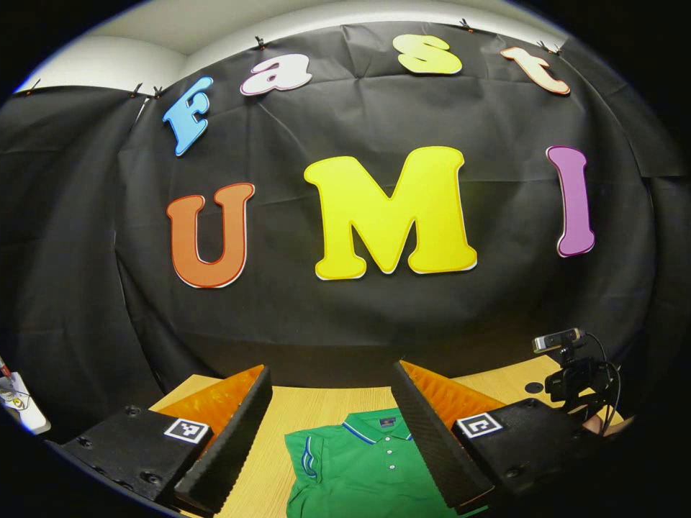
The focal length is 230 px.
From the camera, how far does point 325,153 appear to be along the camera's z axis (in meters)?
0.44

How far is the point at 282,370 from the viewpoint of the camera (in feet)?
1.61

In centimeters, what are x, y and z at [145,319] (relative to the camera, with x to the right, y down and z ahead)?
(-61.7, 21.2, 48.6)

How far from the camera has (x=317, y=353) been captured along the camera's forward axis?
476 mm

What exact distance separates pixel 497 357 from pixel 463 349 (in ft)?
0.43

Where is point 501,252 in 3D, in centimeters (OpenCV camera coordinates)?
(33.4, -1.6, 41.1)

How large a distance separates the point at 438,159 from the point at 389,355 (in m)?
0.48

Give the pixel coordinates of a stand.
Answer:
(566, 363)

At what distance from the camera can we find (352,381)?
486 mm

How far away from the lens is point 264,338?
0.48 meters

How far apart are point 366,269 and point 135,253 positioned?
655 millimetres

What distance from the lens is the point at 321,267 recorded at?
449 mm

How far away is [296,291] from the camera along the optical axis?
1.520 feet

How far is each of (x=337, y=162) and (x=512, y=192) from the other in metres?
0.39

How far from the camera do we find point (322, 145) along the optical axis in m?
0.44
